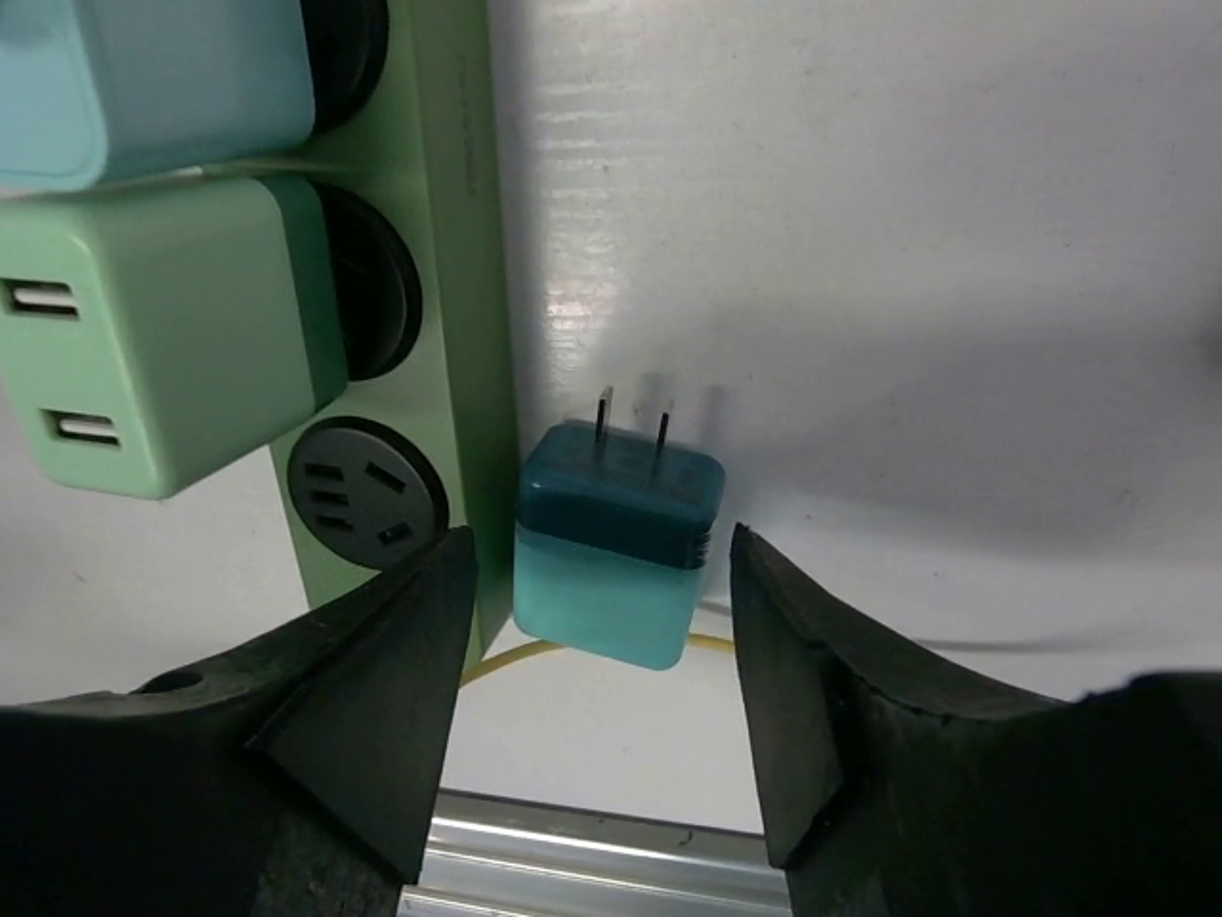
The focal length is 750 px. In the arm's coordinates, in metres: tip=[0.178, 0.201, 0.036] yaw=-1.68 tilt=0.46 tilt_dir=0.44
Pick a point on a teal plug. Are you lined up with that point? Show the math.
Teal plug: pixel (617, 507)
Going straight down, the gripper lands at: (608, 529)
Error right in the picture ≈ 0.001 m
Error up in the picture ≈ 0.005 m
Picture right, in the arm's axes = (cos(yaw), sin(yaw)) = (cos(-1.68), sin(-1.68)) = (-0.109, -0.994)
Picture up, in the arm's axes = (-sin(yaw), cos(yaw)) = (0.994, -0.109)
Move = error right * picture right + error up * picture up = 0.001 * (-0.109, -0.994) + 0.005 * (0.994, -0.109) = (0.005, -0.002) m
Goal = tip + move = (0.178, 0.201) + (0.005, -0.002) = (0.183, 0.199) m
Distance to move = sqrt(0.005^2 + (-0.002)^2) = 0.005 m
Lined up (within 0.02 m)? 0.005 < 0.02, so yes
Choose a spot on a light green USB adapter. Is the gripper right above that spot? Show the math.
Light green USB adapter: pixel (172, 339)
Going straight down, the gripper lands at: (608, 529)
Error right in the picture ≈ -0.046 m
Error up in the picture ≈ 0.053 m
Picture right, in the arm's axes = (cos(yaw), sin(yaw)) = (cos(-1.68), sin(-1.68)) = (-0.109, -0.994)
Picture up, in the arm's axes = (-sin(yaw), cos(yaw)) = (0.994, -0.109)
Move = error right * picture right + error up * picture up = -0.046 * (-0.109, -0.994) + 0.053 * (0.994, -0.109) = (0.058, 0.040) m
Goal = tip + move = (0.178, 0.201) + (0.058, 0.040) = (0.236, 0.241) m
Distance to move = sqrt(0.058^2 + 0.040^2) = 0.070 m
Lined up (within 0.02 m)? 0.070 >= 0.02, so no
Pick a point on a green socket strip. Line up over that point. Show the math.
Green socket strip: pixel (417, 153)
Going straight down, the gripper lands at: (608, 529)
Error right in the picture ≈ -0.031 m
Error up in the picture ≈ 0.072 m
Picture right, in the arm's axes = (cos(yaw), sin(yaw)) = (cos(-1.68), sin(-1.68)) = (-0.109, -0.994)
Picture up, in the arm's axes = (-sin(yaw), cos(yaw)) = (0.994, -0.109)
Move = error right * picture right + error up * picture up = -0.031 * (-0.109, -0.994) + 0.072 * (0.994, -0.109) = (0.075, 0.023) m
Goal = tip + move = (0.178, 0.201) + (0.075, 0.023) = (0.253, 0.224) m
Distance to move = sqrt(0.075^2 + 0.023^2) = 0.078 m
Lined up already (within 0.02 m)? 0.078 >= 0.02, so no
